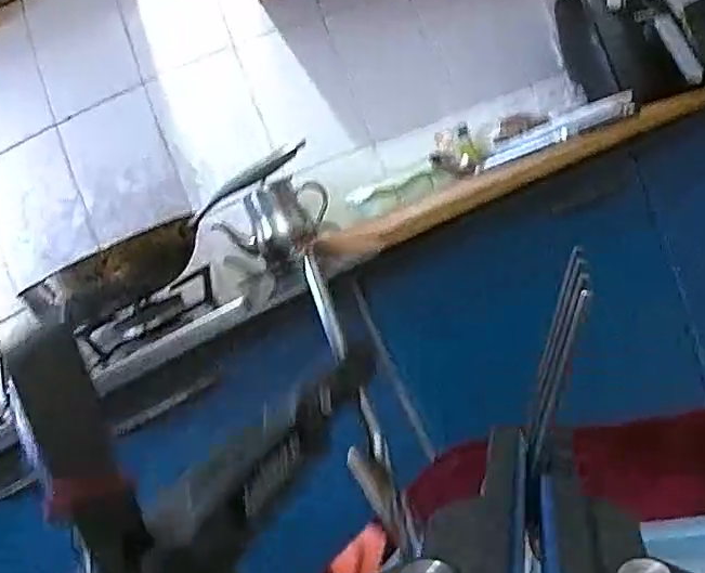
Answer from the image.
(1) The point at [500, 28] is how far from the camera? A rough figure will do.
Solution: Roughly 139 cm.
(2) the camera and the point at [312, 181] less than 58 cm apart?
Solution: no
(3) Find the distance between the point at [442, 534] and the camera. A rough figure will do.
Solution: The depth is 10 cm.
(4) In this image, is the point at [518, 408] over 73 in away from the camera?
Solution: no
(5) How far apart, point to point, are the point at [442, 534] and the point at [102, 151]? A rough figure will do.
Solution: Around 128 cm, point to point.
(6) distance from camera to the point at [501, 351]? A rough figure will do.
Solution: Somewhere near 89 cm.
